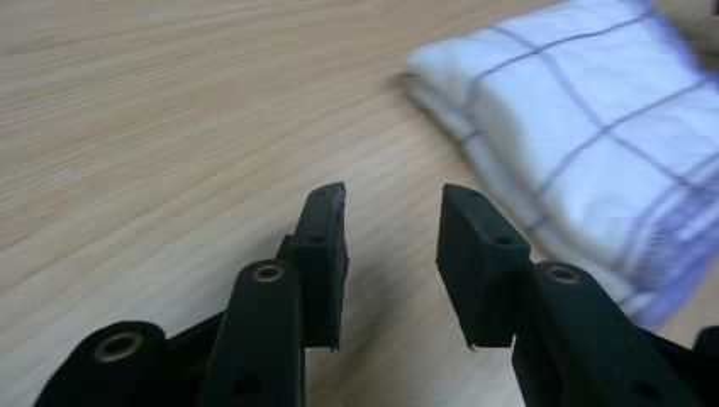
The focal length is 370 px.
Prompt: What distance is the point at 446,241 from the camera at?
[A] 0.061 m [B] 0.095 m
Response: B

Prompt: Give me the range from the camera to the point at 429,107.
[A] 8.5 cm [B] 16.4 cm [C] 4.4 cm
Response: B

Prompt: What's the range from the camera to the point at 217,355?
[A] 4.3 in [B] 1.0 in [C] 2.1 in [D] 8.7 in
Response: C

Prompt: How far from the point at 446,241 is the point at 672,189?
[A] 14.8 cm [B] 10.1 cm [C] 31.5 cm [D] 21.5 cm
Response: B

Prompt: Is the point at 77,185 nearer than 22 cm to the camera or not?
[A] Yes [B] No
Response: A

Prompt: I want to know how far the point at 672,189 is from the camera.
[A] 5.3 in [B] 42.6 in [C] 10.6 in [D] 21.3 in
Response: A

